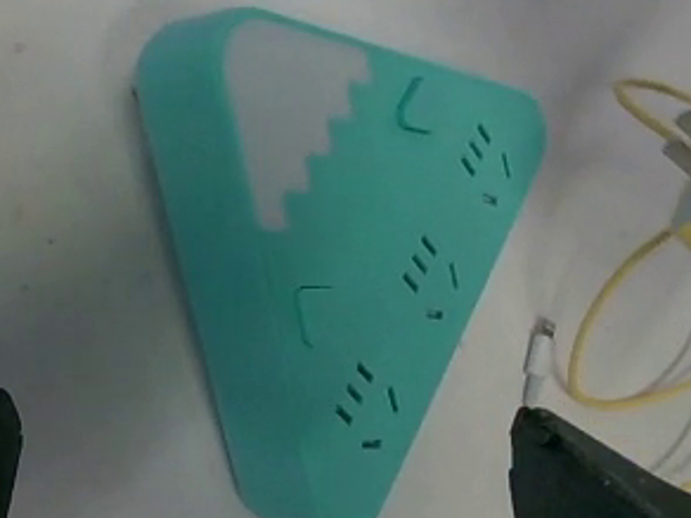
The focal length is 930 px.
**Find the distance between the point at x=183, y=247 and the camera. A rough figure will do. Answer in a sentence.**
It's roughly 9 inches from the lens.

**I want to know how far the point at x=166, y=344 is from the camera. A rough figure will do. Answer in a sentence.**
It's about 10 inches away.

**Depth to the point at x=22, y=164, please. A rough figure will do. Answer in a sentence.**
I'd say 9 inches.

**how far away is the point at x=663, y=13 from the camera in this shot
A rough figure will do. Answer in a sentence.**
That's 16 inches.

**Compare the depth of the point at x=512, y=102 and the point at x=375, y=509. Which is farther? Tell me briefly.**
The point at x=512, y=102, by depth.

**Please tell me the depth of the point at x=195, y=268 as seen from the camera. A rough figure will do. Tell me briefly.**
Somewhere near 9 inches.

